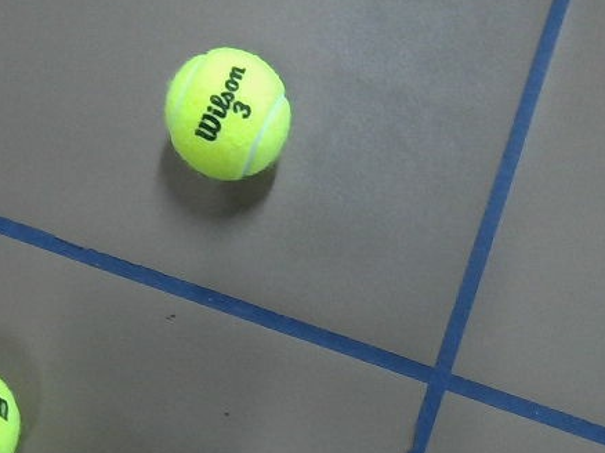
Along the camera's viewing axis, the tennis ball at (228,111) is 13 inches out.
